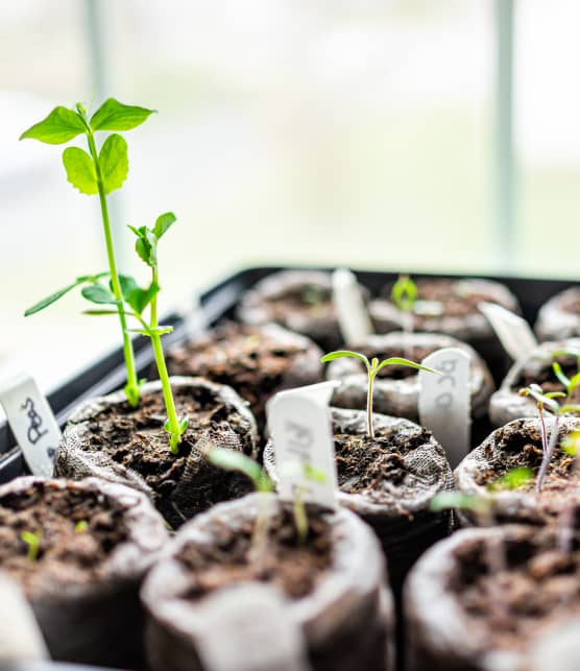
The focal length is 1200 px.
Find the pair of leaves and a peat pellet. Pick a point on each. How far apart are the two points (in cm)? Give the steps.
Pair of leaves: pixel (77, 124), depth: about 24.8 cm
Peat pellet: pixel (148, 446), depth: about 25.7 cm
Difference across the image: about 6.9 cm
Depth difference = 25.7 - 24.8 = 0.9 cm
Distance = sqrt(difference across the image^2 + depth difference^2) = sqrt(6.9^2 + 0.9^2) = 7.0 cm
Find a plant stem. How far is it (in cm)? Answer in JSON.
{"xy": [114, 279], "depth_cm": 25.6}
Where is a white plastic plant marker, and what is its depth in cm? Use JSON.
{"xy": [305, 441], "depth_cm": 22.4}
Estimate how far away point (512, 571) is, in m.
0.20
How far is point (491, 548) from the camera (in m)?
0.21
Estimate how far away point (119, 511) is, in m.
0.23
